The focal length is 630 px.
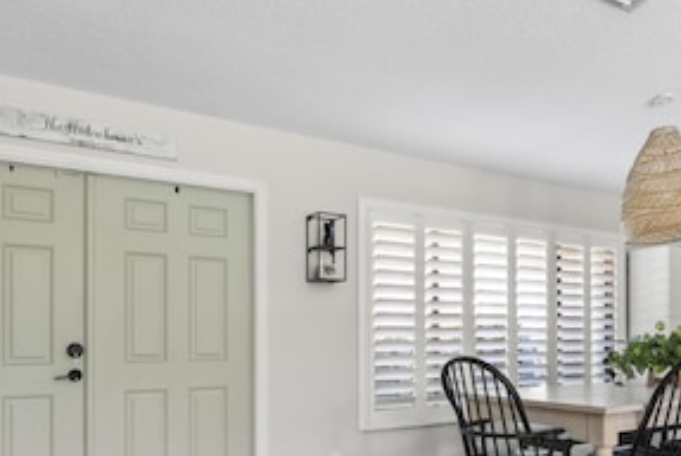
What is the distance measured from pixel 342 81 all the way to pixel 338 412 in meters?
2.05

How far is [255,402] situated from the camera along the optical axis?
385 cm

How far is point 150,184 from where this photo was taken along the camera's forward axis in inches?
151

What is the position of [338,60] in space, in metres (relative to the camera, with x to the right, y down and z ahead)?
(0.01, -0.84, 3.53)

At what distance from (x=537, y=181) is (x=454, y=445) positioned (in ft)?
7.52

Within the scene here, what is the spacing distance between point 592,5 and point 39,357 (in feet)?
10.7

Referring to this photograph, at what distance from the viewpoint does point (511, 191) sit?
513 cm

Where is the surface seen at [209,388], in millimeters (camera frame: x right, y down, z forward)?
(-767, 978, 3768)

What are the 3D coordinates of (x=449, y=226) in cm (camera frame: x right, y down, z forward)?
(83, 2, 470)

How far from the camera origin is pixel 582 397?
123 inches

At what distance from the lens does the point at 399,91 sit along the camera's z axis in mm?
3824

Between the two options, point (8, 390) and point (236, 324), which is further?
point (236, 324)

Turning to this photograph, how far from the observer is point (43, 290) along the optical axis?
3455 mm

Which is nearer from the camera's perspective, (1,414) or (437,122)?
(1,414)

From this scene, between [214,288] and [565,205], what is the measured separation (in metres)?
3.18

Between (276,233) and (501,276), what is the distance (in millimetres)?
1851

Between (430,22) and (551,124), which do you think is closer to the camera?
(430,22)

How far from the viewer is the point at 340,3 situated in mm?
3097

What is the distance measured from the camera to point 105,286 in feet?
11.8

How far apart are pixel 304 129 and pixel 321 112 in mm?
238

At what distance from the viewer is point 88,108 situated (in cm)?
371
